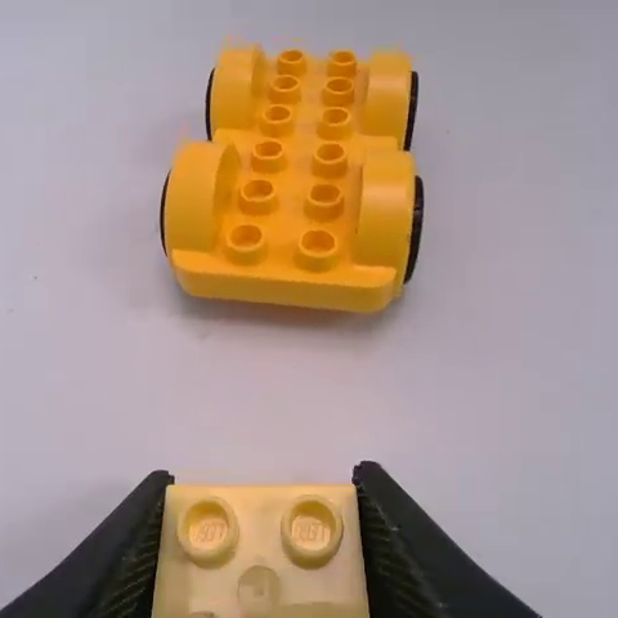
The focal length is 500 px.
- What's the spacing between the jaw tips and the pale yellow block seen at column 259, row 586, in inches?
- 0.8 in
